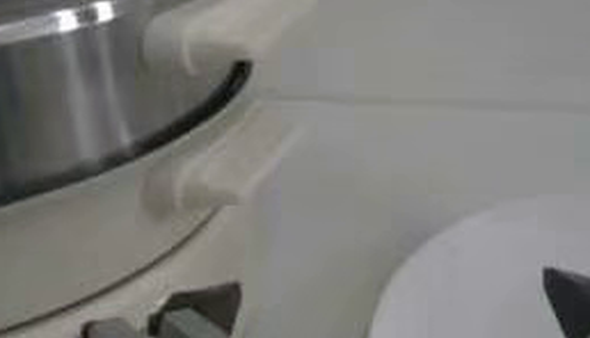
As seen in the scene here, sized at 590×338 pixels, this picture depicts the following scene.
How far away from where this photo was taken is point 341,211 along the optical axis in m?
0.54

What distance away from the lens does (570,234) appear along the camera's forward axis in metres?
0.47

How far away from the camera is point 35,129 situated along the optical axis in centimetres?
27.3

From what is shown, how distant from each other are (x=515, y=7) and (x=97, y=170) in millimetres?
450

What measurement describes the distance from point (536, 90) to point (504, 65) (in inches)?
1.48

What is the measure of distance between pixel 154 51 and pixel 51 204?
6.8 centimetres

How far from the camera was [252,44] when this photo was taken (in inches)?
11.66

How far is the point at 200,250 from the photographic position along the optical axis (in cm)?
36.1

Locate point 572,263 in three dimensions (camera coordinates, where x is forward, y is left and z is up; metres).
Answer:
(0.455, -0.171, -0.058)

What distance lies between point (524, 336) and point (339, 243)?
0.475 feet

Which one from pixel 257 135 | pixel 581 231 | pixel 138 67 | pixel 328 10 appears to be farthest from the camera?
pixel 328 10

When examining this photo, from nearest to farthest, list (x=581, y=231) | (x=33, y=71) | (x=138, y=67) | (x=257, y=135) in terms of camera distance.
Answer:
(x=33, y=71), (x=138, y=67), (x=257, y=135), (x=581, y=231)

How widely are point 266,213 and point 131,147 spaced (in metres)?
0.25

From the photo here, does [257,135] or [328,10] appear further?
[328,10]

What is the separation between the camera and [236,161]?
32.7cm

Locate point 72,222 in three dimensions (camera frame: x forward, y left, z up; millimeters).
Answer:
(297, 84, -20)

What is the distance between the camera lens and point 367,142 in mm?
631

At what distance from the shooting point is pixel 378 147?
622mm

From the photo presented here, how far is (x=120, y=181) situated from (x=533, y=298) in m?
0.25

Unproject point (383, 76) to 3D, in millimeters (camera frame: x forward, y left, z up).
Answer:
(688, -82, 86)

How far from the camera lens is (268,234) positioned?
52.7 centimetres
